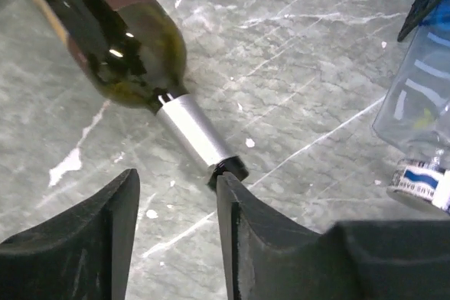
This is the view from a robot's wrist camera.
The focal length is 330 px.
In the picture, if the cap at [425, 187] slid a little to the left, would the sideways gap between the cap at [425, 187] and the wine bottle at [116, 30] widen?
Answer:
no
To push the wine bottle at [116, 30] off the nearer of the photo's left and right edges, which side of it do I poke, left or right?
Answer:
right
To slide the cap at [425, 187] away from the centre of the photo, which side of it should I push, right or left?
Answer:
left
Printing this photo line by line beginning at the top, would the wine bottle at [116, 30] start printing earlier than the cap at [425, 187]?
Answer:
yes
